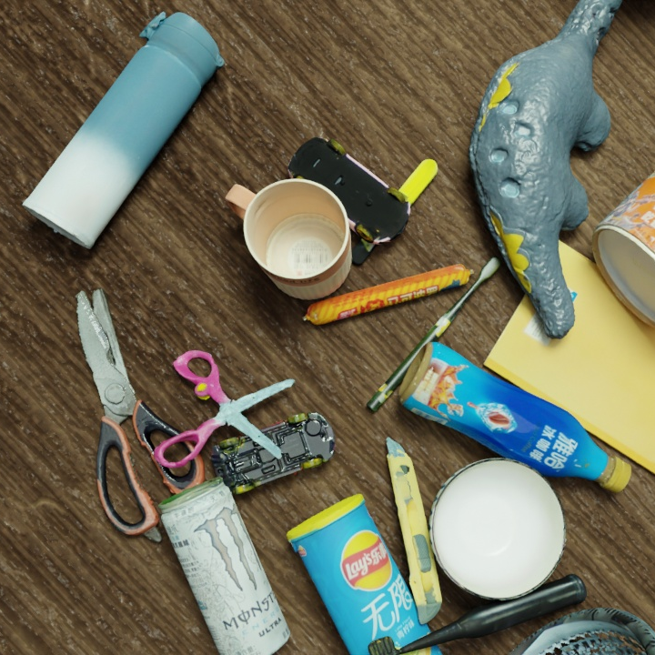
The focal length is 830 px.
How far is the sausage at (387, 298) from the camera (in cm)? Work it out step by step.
Endpoints: (303, 317), (470, 271)
True span ≈ 15.9 cm
Span in pixels = sqrt((470 - 303)^2 + (317 - 271)^2) = 173 px
Depth = focal length * true span / span in pixels = 830 * 15.9 / 173 = 76.3 cm
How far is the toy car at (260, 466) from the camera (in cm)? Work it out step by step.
Endpoints: (214, 472), (333, 431)
True span ≈ 10.9 cm
Span in pixels = sqrt((333 - 214)^2 + (472 - 431)^2) = 126 px
Depth = focal length * true span / span in pixels = 830 * 10.9 / 126 = 71.8 cm
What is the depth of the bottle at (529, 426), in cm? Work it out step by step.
Endpoints: (409, 368), (630, 480)
True span ≈ 22.0 cm
Span in pixels = sqrt((630 - 409)^2 + (480 - 368)^2) = 248 px
Depth = focal length * true span / span in pixels = 830 * 22.0 / 248 = 73.6 cm
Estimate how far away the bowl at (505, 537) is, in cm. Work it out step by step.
Endpoints: (497, 458), (497, 600)
True span ≈ 12.4 cm
Span in pixels = 600 - 458 = 142 px
Depth = focal length * true span / span in pixels = 830 * 12.4 / 142 = 72.5 cm
